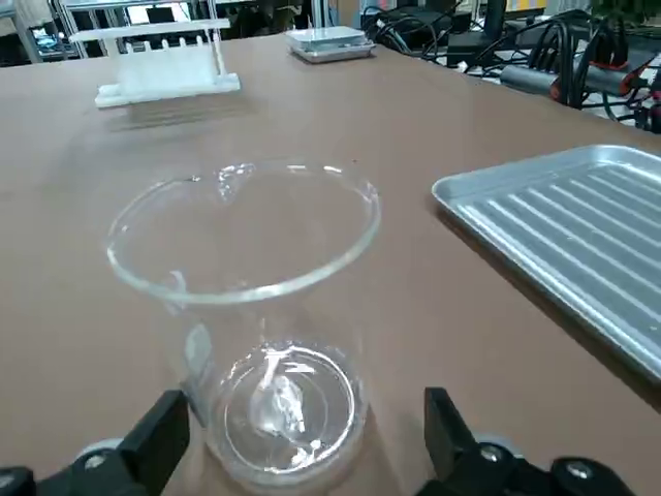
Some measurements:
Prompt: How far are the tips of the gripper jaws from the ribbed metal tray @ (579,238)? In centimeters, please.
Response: 21.0

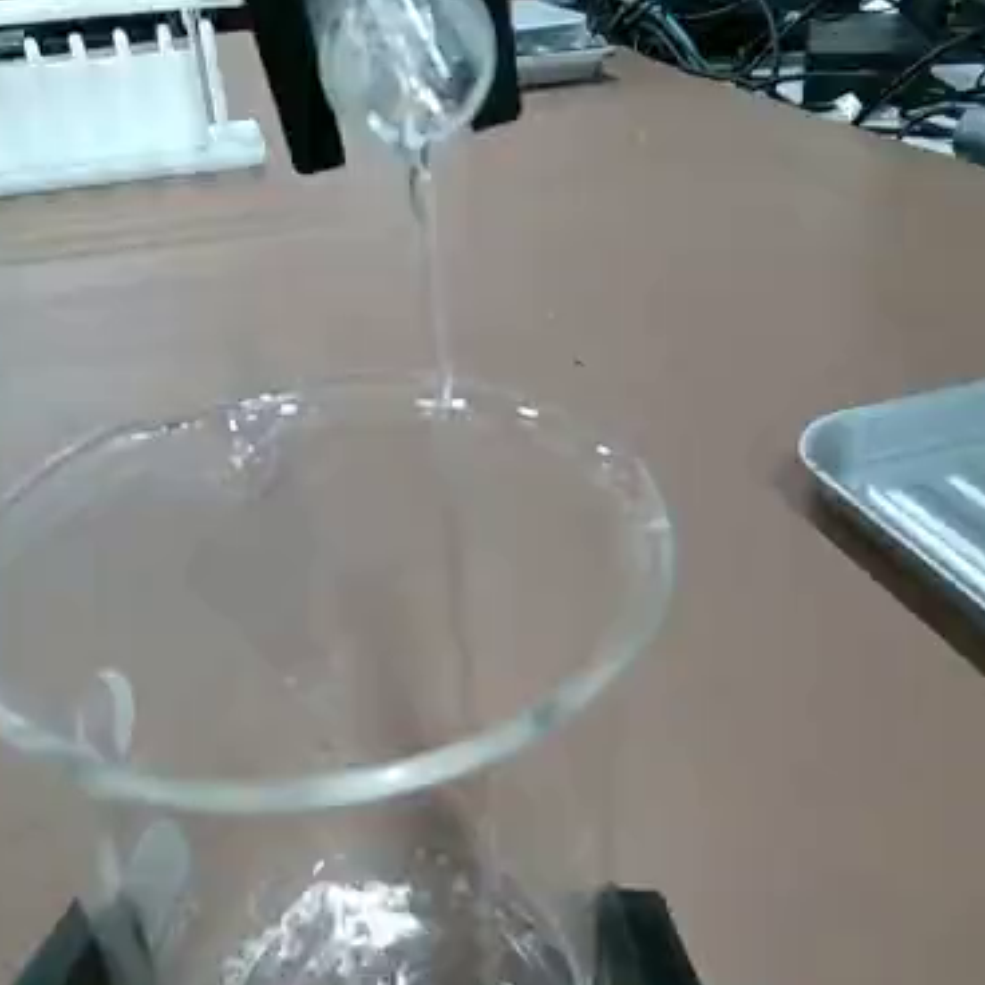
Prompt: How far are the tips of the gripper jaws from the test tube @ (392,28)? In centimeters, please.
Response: 13.6

